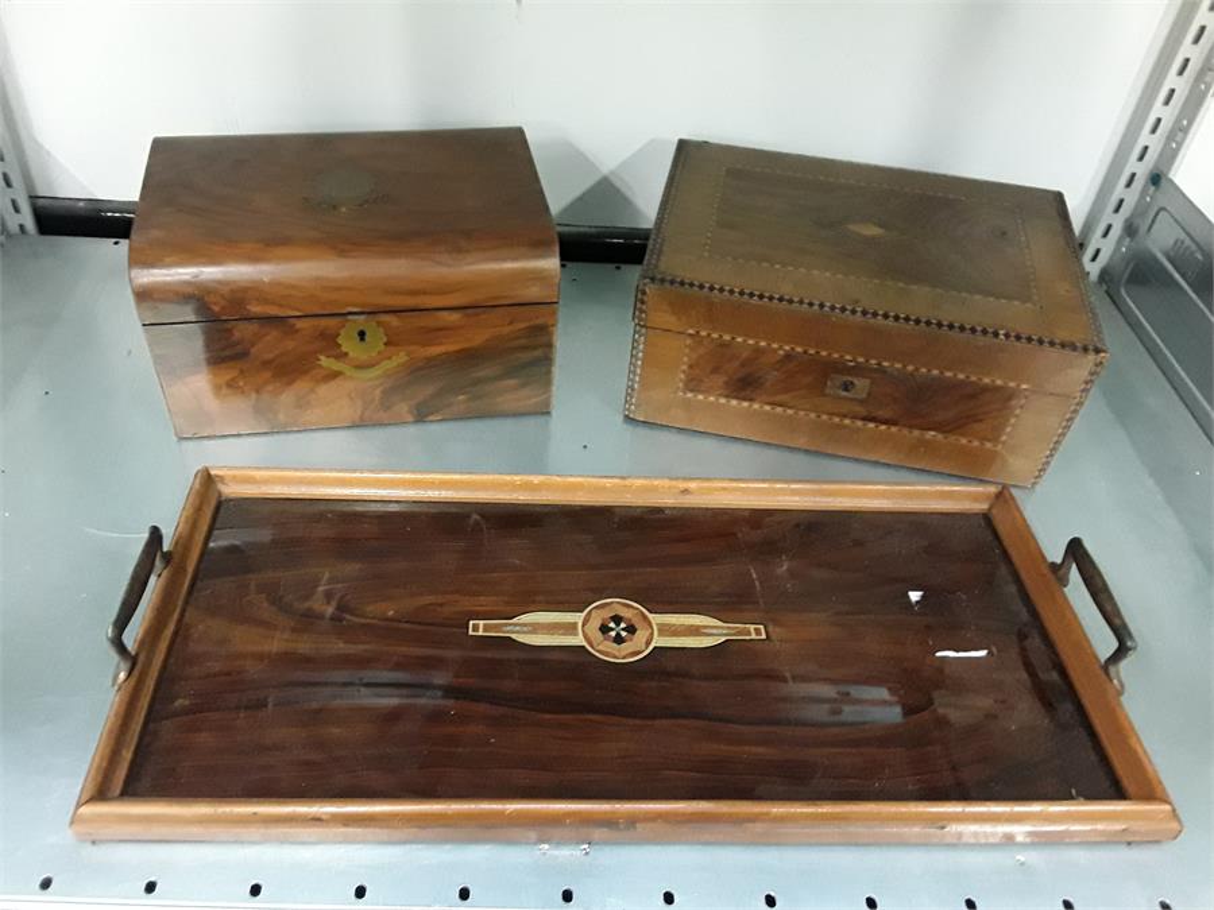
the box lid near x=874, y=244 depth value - 1010 millimeters
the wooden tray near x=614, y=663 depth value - 874 millimeters
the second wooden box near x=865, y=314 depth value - 954 millimeters
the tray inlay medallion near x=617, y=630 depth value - 889 millimeters
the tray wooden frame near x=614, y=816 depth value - 801 millimeters
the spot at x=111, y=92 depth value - 1108 millimeters
